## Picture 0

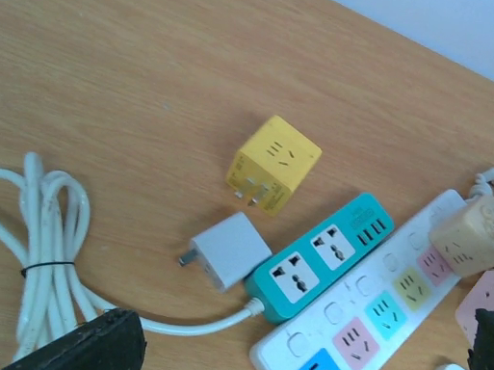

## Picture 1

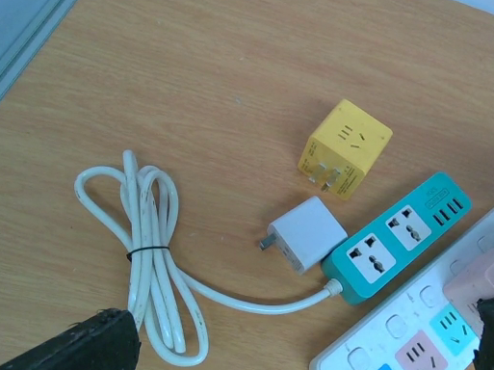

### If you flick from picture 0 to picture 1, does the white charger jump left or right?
right

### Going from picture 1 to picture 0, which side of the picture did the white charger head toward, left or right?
left

